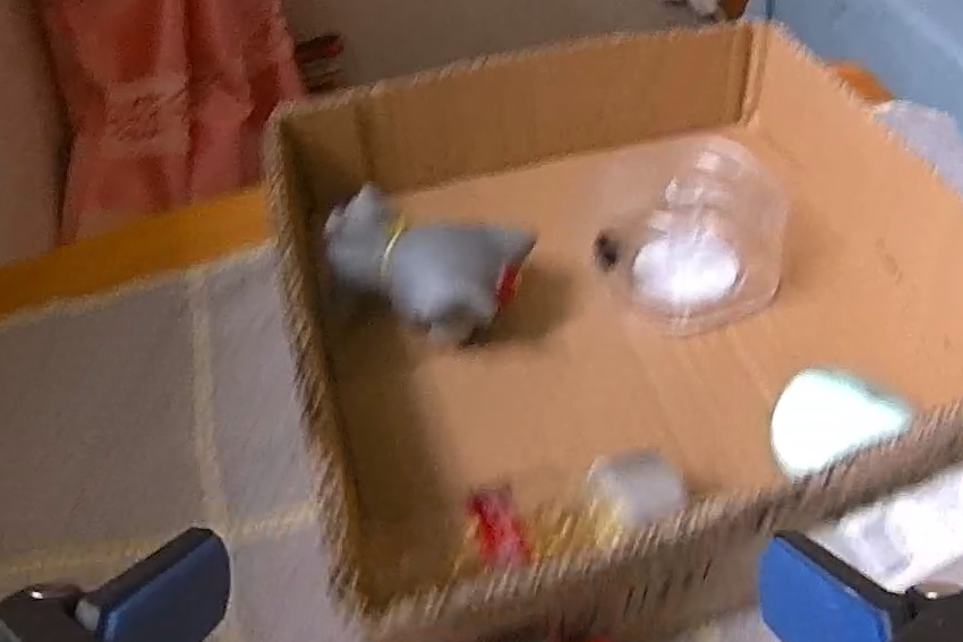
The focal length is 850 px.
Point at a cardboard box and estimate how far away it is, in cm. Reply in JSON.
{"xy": [897, 290], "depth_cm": 33.6}
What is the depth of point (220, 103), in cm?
80.1
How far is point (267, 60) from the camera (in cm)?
89.8
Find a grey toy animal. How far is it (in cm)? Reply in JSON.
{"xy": [444, 275], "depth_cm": 30.0}
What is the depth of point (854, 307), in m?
0.33
